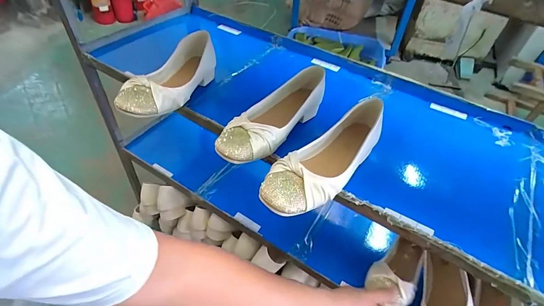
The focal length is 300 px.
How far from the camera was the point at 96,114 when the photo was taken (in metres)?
1.582

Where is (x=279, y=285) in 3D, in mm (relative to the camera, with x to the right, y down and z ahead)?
(10, 182, 410)

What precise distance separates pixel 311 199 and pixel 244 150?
115 millimetres

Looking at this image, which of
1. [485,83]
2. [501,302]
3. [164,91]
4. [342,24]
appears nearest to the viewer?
[164,91]

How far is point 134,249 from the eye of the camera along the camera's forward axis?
288mm

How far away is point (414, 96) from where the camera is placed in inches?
24.94

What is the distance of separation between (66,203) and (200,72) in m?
0.389

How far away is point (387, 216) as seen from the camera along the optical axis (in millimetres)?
407

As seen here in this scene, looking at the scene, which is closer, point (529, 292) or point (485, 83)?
point (529, 292)

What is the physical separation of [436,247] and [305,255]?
340 mm

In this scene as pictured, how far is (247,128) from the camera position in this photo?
17.05 inches

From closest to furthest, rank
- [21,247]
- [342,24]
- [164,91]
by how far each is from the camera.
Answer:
[21,247], [164,91], [342,24]

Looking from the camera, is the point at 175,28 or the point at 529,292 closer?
the point at 529,292

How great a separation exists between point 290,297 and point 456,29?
195.0 centimetres

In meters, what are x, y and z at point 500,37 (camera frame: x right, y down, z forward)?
(1.403, -0.708, 1.835)

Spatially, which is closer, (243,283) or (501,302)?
(243,283)

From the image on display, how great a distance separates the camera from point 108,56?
747mm

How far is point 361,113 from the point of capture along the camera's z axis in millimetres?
484

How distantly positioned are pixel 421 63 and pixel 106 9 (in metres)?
2.080

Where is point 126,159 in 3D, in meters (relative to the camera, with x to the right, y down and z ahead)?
(-0.414, 0.017, 0.848)

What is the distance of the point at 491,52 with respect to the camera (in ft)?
6.309

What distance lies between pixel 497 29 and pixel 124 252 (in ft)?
7.289

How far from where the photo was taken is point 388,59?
194.5 cm
